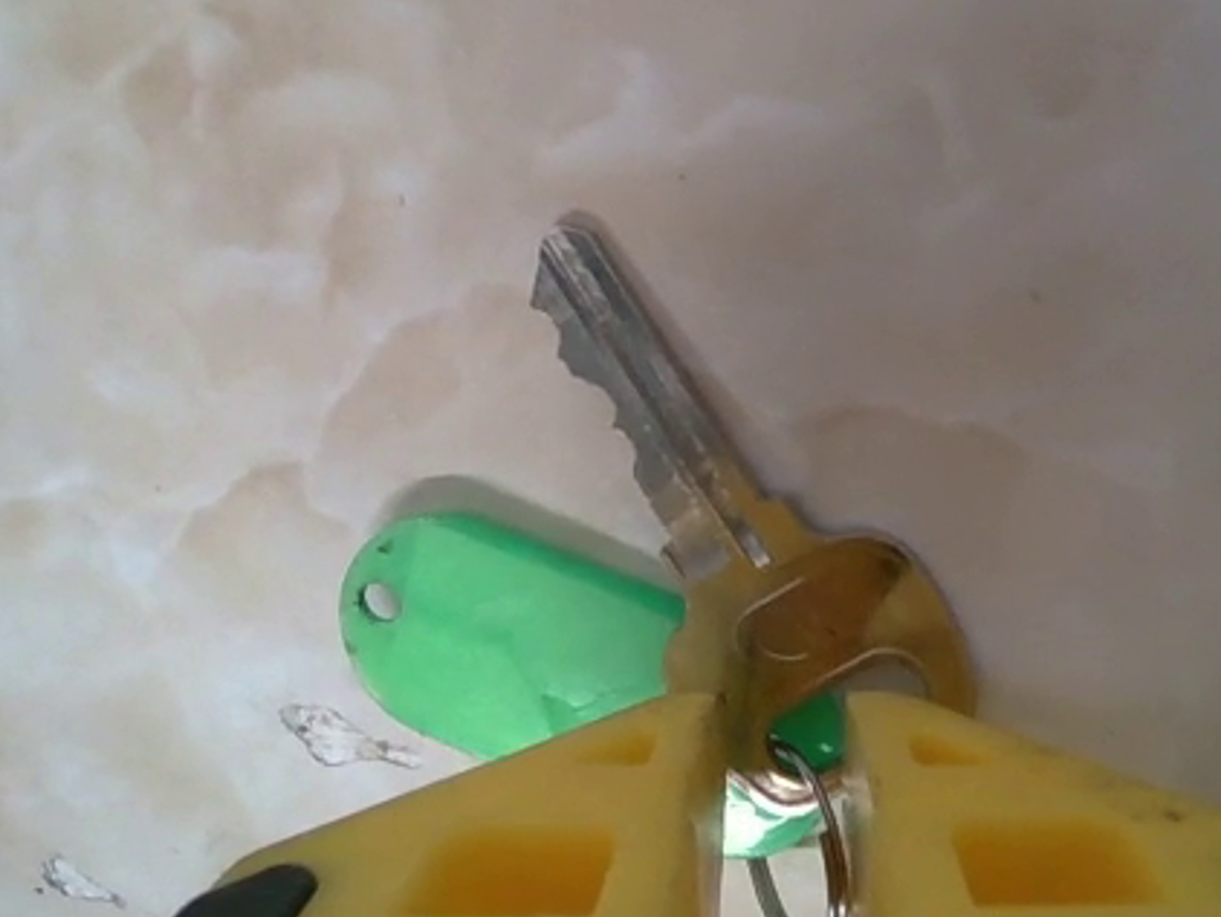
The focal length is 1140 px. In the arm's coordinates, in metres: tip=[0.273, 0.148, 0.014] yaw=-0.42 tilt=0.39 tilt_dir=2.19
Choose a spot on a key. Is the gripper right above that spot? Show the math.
Key: at (800, 608)
Where the gripper would land: (795, 730)
Error right in the image ≈ 0.000 m
Error up in the image ≈ 0.011 m
Image right, in the arm's axes = (cos(yaw), sin(yaw)) = (cos(-0.42), sin(-0.42)) = (0.913, -0.408)
Image up, in the arm's axes = (-sin(yaw), cos(yaw)) = (0.408, 0.913)
Move = error right × image right + error up × image up = 0.000 × (0.913, -0.408) + 0.011 × (0.408, 0.913) = (0.004, 0.010) m
New position = tip + move = (0.273, 0.148) + (0.004, 0.010) = (0.277, 0.158) m
Distance to move = √(0.004² + 0.010²) = 0.011 m
Lined up (within 0.02 m)? 0.011 < 0.02, so yes
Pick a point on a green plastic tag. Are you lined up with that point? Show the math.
Green plastic tag: at (493, 637)
Where the gripper would land: (795, 730)
Error right in the image ≈ -0.030 m
Error up in the image ≈ 0.002 m
Image right, in the arm's axes = (cos(yaw), sin(yaw)) = (cos(-0.42), sin(-0.42)) = (0.913, -0.408)
Image up, in the arm's axes = (-sin(yaw), cos(yaw)) = (0.408, 0.913)
Move = error right × image right + error up × image up = -0.030 × (0.913, -0.408) + 0.002 × (0.408, 0.913) = (-0.027, 0.014) m
New position = tip + move = (0.273, 0.148) + (-0.027, 0.014) = (0.246, 0.162) m
Distance to move = √((-0.027)² + 0.014²) = 0.030 m
Lined up (within 0.02 m)? 0.030 ≥ 0.02, so no
